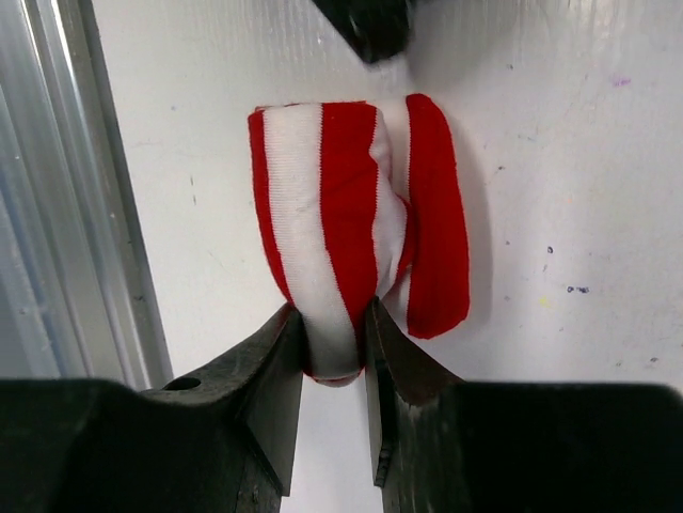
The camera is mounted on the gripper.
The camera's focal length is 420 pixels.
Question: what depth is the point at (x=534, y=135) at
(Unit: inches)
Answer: 5 in

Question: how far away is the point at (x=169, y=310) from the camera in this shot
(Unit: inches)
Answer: 8 in

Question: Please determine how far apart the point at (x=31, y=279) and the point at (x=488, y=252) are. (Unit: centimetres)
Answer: 23 cm

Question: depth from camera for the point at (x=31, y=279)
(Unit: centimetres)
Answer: 22 cm

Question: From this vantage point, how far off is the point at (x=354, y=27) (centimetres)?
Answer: 10 cm

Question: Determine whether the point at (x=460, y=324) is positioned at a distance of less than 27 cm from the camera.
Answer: Yep

